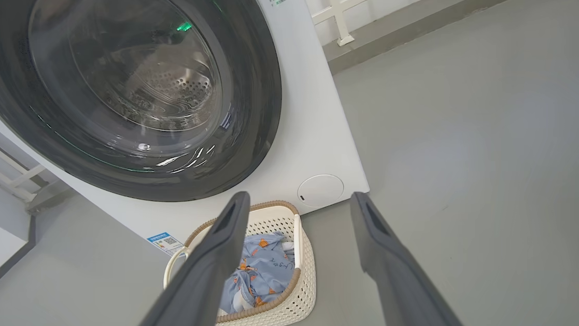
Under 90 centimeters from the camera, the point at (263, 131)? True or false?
True.
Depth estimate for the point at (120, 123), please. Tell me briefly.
Roughly 47.5 centimeters from the viewpoint.
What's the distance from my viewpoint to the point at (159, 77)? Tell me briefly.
That's 43.2 centimeters.
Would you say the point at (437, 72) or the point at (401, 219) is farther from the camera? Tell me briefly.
The point at (437, 72) is further away.
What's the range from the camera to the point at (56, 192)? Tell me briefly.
161.9 centimeters, roughly.
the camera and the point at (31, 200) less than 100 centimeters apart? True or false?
False.
